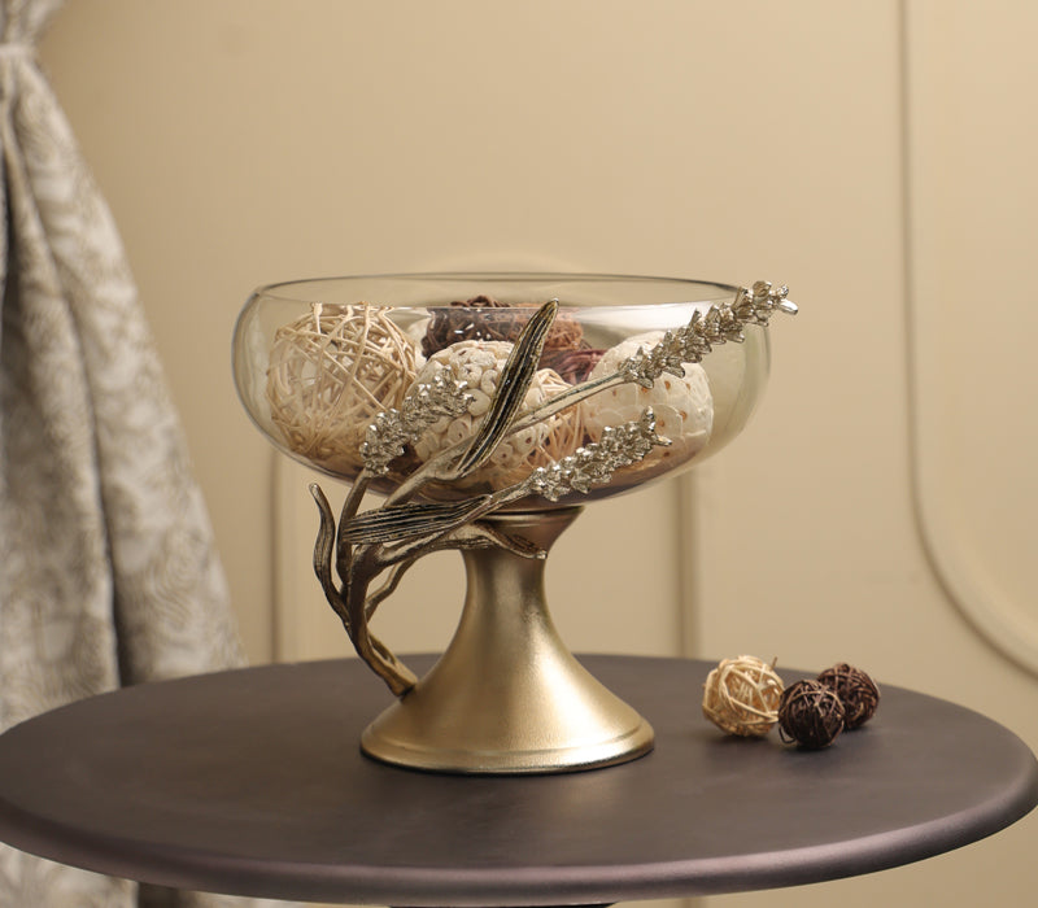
What distance is the tan wicker ball at 336,380 from the camera at (centimetres)?
The camera is 92.9cm from the tan wicker ball at 336,380.
If I'm looking through this camera, how far away is the dark brown twig ball at 853,693 (centimetres)?
It's roughly 102.7cm from the lens.
how far away is the glass footed bowl at 470,339 from the camera in this shot
(in centimetres)
Looks like 92.7cm.
Is distance camera to point 558,724 smaller than 70cm?
No
Find the distance between the burgundy woven ball at 810,715 and the camera. (in centimetres)
98.8cm, roughly.
distance from camera to point 446,404 (centimetres)?
It's about 89.1cm away.
Need depth of point 583,441 from the camera. (in centimetres)
Depth: 92.7cm.
Report the depth value at point 374,457. (in centimetres)
It's about 91.9cm away.
